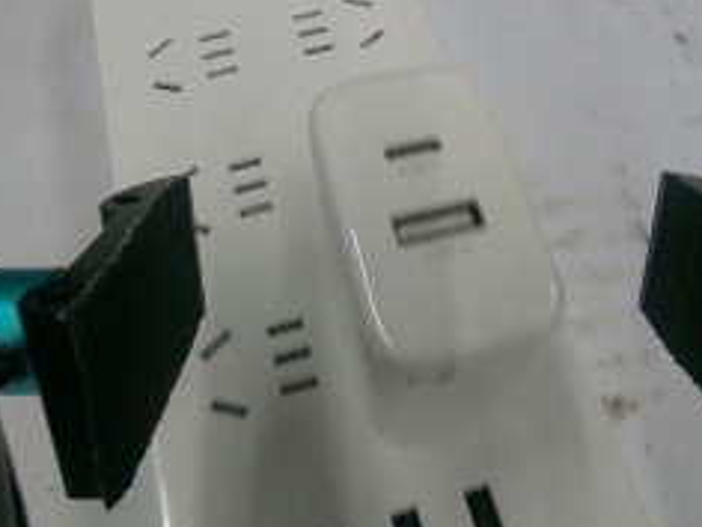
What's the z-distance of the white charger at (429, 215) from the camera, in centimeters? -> 8.8 cm
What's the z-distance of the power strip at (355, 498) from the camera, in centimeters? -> 11.8 cm
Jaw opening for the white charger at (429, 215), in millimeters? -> 25 mm
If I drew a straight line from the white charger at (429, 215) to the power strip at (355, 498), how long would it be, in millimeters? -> 60 mm
